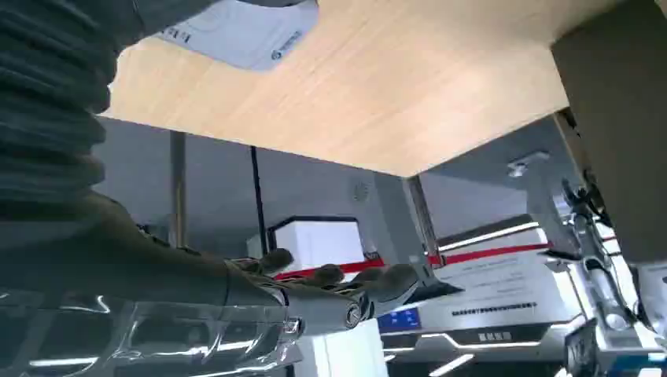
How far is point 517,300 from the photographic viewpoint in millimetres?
5130

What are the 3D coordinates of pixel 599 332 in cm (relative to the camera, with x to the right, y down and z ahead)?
(351.5, 186.7, 445.0)

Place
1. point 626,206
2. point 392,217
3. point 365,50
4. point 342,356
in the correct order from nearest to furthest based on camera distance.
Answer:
point 626,206 < point 365,50 < point 392,217 < point 342,356

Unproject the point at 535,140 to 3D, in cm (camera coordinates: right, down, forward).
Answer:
(164.4, -42.2, 275.7)

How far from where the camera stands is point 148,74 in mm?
305

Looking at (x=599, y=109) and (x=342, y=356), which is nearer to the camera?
(x=599, y=109)

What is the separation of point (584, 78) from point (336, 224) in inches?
140.69

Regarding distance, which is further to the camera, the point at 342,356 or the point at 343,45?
the point at 342,356

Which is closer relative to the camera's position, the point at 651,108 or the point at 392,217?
the point at 651,108

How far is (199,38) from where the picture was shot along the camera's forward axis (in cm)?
26.0

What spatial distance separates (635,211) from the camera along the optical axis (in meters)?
0.26

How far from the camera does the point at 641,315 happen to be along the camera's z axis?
1.54 m

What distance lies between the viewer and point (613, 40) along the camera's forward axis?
30.9 cm

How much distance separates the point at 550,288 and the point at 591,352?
913 mm

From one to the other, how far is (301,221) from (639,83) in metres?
3.45

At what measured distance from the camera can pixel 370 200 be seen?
5.027 ft

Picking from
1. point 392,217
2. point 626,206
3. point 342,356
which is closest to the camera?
point 626,206

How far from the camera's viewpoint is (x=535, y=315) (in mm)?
4976

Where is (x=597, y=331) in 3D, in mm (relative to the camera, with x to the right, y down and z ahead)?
(3461, 1834, 4420)

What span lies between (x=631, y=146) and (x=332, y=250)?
11.529 feet

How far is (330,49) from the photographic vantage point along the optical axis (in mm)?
328

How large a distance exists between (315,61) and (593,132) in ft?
0.86

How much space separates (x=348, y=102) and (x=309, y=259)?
3228 mm
